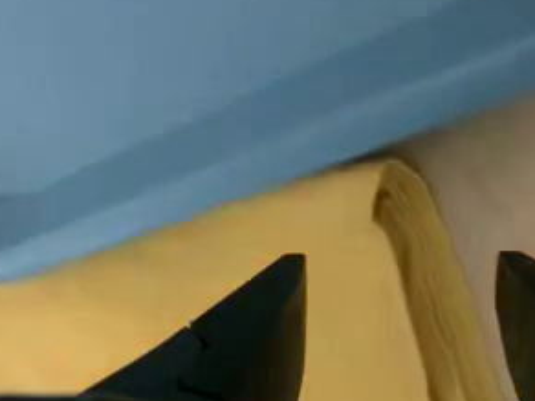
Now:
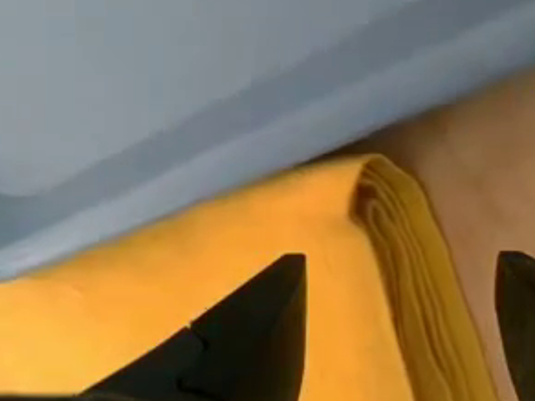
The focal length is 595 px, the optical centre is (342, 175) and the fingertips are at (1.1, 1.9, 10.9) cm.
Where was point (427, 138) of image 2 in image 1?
[434, 142]
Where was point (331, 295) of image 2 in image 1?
[348, 291]
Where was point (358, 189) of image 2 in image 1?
[378, 192]
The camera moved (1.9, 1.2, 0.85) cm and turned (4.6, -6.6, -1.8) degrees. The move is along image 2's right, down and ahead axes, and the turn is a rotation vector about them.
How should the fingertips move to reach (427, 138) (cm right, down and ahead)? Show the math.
In image 1: (434, 142)
Lens distortion: small
Corrected for the turn = (434, 142) rotated by (-4.6, 6.6, 1.8) degrees = (506, 194)
Shift in x = 506 - 427 = 79 px
Pixels from centre = 506 - 342 = 164 px
Depth = (focal length × move right - pixels from centre × move ahead) / shift = (595 × 1.9 - 164 × 0.85) / 79 = (1130.5 - 139.4) / 79 = 991.1 / 79 = 12.5 cm
Right of the camera = (x - centre x) × depth / focal length = (427 - 342) × 12.5 / 595 = 1.8 cm
Down from the camera = (y - centre y) × depth / focal length = (138 - 175) × 12.5 / 595 = -0.8 cm
From the fingertips = (right, down, depth) - fingertips = (1.8, -0.8, 12.5) - (1.1, 1.9, 10.9) = (0.7, -2.7, 1.6) cm
Between the fingers? no
